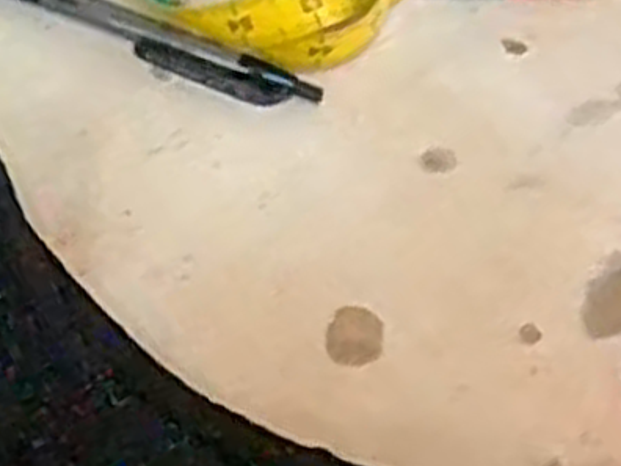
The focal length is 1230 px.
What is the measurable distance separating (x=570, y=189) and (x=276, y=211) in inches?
3.80

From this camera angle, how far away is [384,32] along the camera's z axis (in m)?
0.424

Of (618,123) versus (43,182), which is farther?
(618,123)

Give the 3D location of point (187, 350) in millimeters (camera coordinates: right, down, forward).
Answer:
(-35, 34, 355)

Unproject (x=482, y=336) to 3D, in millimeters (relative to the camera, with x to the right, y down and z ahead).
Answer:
(50, 30, 376)

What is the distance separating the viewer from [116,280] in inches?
14.28

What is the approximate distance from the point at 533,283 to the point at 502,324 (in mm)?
18

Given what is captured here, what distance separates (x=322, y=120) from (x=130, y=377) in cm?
10.5

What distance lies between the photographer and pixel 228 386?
350 mm

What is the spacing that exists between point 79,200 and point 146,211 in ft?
0.069

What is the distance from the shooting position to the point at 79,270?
0.361 meters

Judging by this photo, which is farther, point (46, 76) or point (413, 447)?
point (46, 76)

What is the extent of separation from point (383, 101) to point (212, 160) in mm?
63

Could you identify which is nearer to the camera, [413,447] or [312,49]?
[413,447]

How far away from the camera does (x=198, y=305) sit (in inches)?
14.35

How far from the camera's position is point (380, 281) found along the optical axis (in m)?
0.379

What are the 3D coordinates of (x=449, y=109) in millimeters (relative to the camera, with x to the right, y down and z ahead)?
(46, -41, 414)

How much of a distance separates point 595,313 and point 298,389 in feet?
0.314

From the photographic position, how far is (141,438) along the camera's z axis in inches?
14.06

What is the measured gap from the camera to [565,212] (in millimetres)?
402

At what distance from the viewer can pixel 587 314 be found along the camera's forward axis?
0.383 metres
